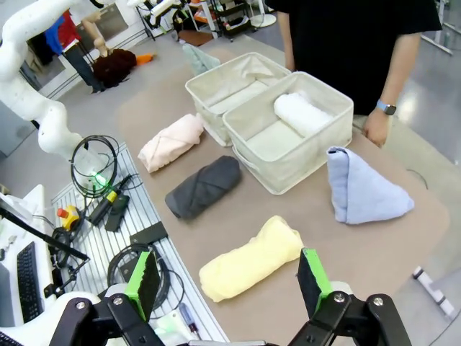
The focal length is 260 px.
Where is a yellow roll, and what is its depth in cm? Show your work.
Location: (226, 277)
Opposite edges: (206, 294), (294, 230)
Size in pixels = √((294 - 206)² + (294 - 230)²) = 109 px
Physical size ≈ 22.5 cm
Depth = focal length · physical size / size in pixels = 260 · 22.5 / 109 = 53.7 cm
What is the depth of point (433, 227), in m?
0.48
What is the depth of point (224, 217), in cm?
65.3
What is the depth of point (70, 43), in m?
2.43
